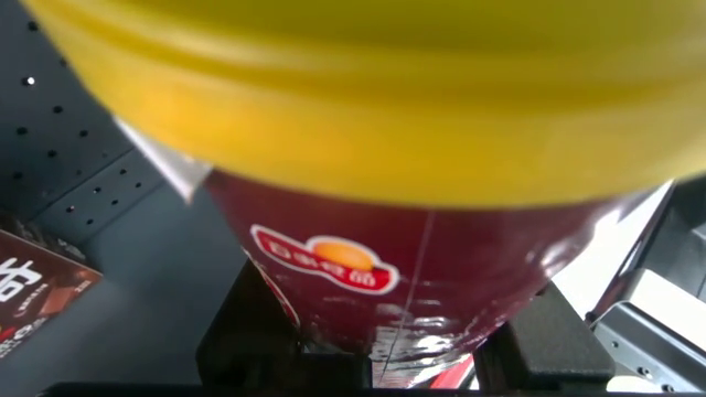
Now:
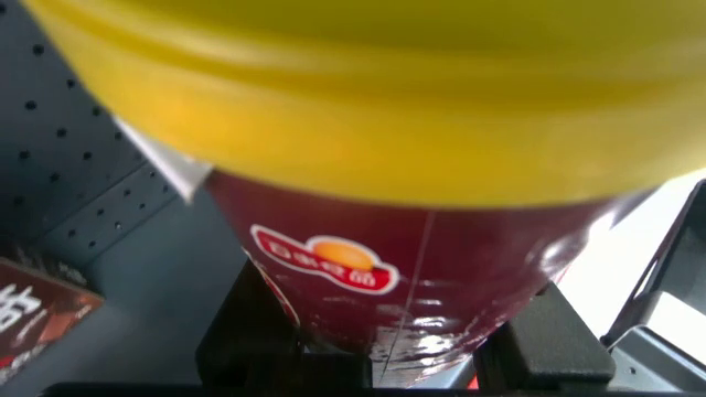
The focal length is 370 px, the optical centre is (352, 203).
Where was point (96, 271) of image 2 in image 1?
[94, 248]
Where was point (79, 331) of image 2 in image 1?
[79, 305]
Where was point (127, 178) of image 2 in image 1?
[123, 157]
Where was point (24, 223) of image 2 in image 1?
[23, 199]
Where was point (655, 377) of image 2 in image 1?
[637, 350]
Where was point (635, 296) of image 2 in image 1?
[620, 273]
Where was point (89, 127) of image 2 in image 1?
[85, 105]
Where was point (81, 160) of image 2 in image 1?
[77, 137]
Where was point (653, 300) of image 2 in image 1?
[636, 277]
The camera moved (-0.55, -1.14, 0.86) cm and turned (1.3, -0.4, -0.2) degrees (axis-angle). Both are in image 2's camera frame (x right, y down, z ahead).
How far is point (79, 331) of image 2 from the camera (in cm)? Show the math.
Same point in image 1: (79, 305)
Lens distortion: small
Corrected for the turn = (79, 305) rotated by (-1.3, 0.4, 0.2) degrees = (81, 313)
Disparity in y = 313 - 331 = -18 px
Pixels from centre = 313 - 203 = 110 px
Depth = (focal length · move down - pixels from centre · move ahead) / disparity = (370 · (-1.14) - 110 · 0.86) / (-18) = (-421.8 - 94.6) / (-18) = -516.4 / (-18) = 28.7 cm
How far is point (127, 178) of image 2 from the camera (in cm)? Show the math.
Same point in image 1: (123, 157)
Lens distortion: small
Corrected for the turn = (123, 157) rotated by (-1.3, 0.4, 0.2) degrees = (127, 165)
Disparity in y = 165 - 178 = -13 px
Pixels from centre = 165 - 203 = -38 px
Depth = (focal length · move down - pixels from centre · move ahead) / disparity = (370 · (-1.14) - (-38) · 0.86) / (-13) = (-421.8 - (-32.68)) / (-13) = -389.12 / (-13) = 29.9 cm
